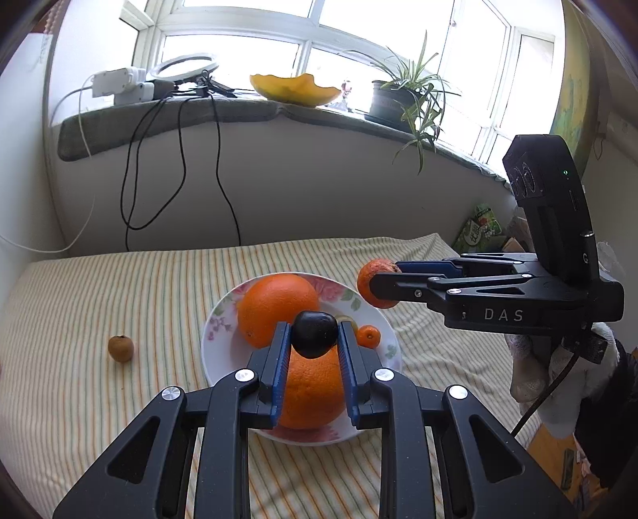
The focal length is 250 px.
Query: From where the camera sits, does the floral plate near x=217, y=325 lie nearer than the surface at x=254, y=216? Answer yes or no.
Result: yes
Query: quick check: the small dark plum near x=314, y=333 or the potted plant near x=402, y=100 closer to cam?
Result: the small dark plum
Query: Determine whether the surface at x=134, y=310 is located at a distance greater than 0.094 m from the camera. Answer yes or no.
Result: yes
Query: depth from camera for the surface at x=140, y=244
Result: 39.6 cm
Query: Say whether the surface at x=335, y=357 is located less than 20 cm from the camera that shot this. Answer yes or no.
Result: yes
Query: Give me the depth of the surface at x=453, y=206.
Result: 68.0 cm
